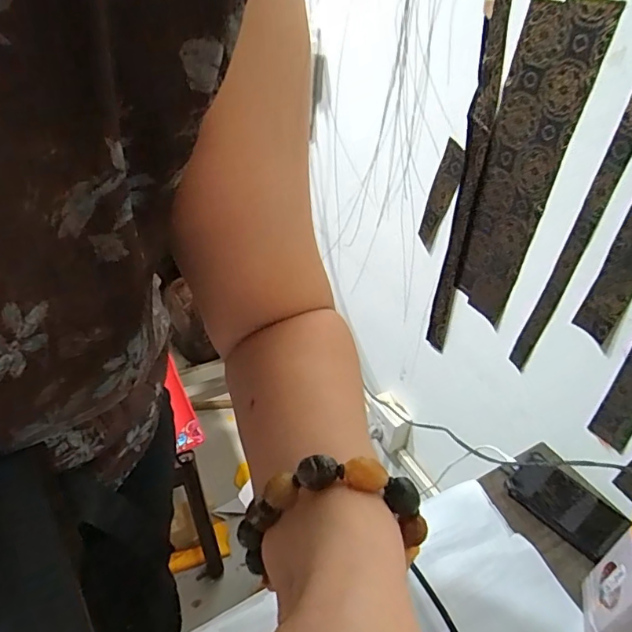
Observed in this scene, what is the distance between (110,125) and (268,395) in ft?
0.494

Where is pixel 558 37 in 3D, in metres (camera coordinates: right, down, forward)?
(0.268, -0.308, 0.547)

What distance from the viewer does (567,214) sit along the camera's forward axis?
23.61 inches

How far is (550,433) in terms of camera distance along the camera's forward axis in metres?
0.683

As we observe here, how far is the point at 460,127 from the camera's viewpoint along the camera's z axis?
0.696 m

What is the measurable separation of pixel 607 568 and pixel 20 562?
0.521 metres

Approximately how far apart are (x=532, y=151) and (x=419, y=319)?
34.6 centimetres

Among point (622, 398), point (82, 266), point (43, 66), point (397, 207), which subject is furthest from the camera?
point (397, 207)

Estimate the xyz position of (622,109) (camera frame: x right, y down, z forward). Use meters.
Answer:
(0.322, -0.216, 0.519)

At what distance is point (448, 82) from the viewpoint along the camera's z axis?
70.0 centimetres

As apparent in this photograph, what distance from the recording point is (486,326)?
2.492ft

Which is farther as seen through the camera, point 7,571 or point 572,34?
point 572,34

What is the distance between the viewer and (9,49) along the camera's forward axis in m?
0.157

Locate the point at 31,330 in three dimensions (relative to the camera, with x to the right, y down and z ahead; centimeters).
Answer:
(-11.4, 0.6, 19.7)

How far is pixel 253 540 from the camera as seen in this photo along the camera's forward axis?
20.4 cm

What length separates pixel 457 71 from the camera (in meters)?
0.682

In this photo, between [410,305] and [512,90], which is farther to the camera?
[410,305]

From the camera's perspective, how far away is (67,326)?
21.0 cm

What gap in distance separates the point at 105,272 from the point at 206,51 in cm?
9.7

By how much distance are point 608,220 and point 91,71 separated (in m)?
0.564

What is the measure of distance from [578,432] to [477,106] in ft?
1.491

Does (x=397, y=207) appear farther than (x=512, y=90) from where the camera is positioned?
Yes

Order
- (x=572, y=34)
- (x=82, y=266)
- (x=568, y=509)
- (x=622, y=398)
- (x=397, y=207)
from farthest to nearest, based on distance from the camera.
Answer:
(x=397, y=207) → (x=568, y=509) → (x=622, y=398) → (x=572, y=34) → (x=82, y=266)
